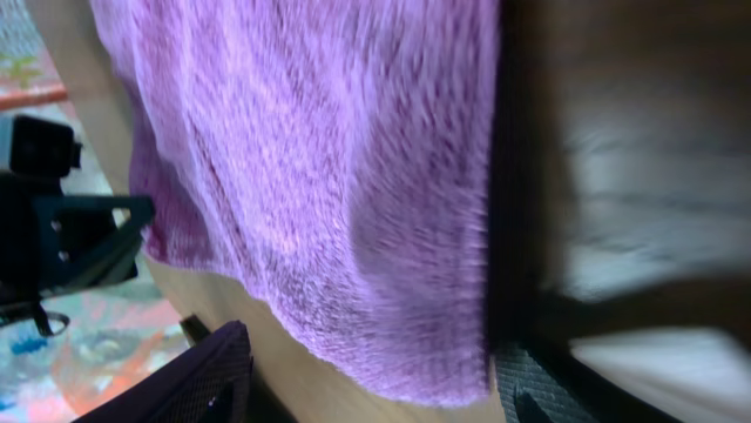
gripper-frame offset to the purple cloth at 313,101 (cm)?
1.7 cm left / 5.4 cm up / 4.3 cm forward.

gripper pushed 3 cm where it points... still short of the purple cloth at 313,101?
Yes.

